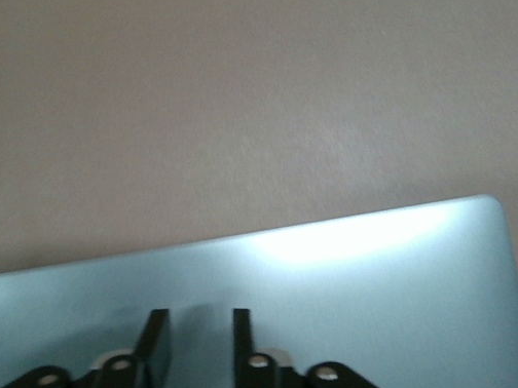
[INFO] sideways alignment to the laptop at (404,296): right by 11 centimetres
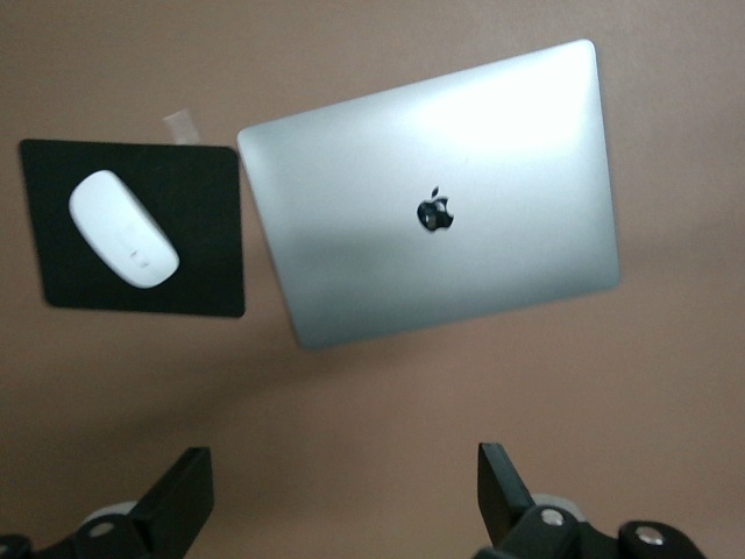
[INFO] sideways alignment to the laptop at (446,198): right by 7 centimetres
